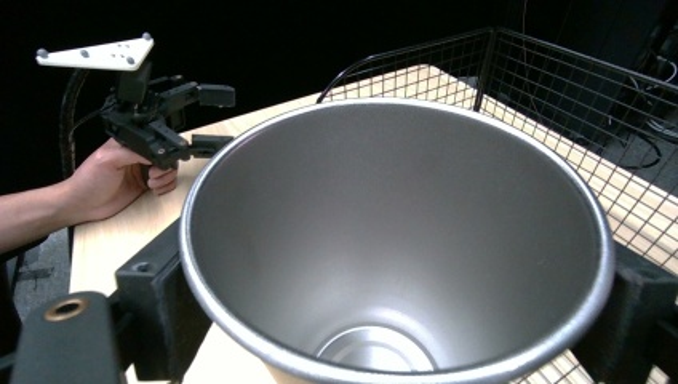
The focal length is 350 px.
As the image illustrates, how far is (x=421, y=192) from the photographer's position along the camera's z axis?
0.340ft

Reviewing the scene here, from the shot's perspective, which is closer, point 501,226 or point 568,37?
point 501,226

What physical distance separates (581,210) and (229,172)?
0.237ft

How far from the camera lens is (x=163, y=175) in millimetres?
406

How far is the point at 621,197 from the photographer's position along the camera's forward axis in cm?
37.9

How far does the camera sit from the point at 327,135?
0.10 m

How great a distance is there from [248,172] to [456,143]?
0.05 metres

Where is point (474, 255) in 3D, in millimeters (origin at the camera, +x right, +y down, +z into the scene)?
(38, 18, 98)

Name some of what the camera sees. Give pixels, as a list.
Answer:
- cup [395,240]

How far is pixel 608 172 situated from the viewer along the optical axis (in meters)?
0.41

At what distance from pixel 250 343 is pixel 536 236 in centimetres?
6.4

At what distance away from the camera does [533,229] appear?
7.8cm

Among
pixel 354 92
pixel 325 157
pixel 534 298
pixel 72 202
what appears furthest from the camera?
pixel 354 92

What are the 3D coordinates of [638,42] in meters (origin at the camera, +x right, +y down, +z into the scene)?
(1.084, -0.539, 1.248)

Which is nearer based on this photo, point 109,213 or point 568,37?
point 109,213

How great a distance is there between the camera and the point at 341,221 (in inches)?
4.49

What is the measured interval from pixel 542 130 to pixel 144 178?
52.3 cm

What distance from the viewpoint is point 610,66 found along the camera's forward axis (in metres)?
0.26
